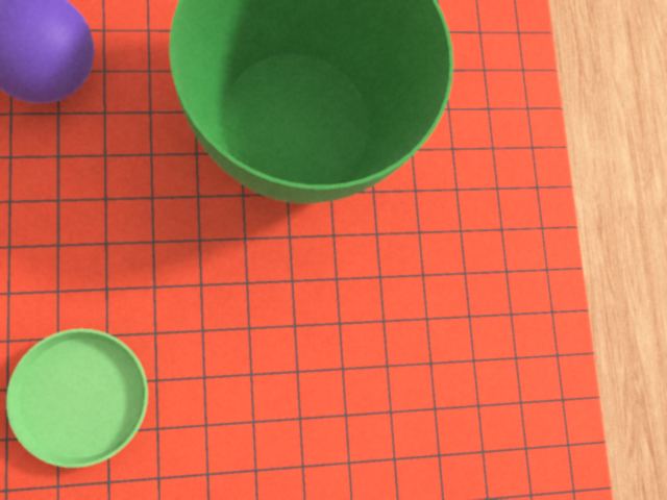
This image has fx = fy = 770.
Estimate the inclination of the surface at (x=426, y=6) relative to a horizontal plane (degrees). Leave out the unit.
88

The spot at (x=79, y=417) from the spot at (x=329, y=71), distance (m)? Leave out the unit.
0.174

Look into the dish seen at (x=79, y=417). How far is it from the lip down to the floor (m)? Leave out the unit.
0.007

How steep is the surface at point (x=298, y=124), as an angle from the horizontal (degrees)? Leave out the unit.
0

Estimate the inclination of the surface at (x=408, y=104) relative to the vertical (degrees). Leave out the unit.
15

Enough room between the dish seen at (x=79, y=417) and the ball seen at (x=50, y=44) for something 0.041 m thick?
Yes

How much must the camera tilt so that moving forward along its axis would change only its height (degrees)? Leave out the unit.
14

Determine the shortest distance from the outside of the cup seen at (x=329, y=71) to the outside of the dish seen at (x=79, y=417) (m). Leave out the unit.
0.075

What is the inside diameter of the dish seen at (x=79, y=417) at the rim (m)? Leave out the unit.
0.048

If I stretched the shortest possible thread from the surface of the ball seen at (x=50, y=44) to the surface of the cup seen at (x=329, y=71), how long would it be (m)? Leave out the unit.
0.040

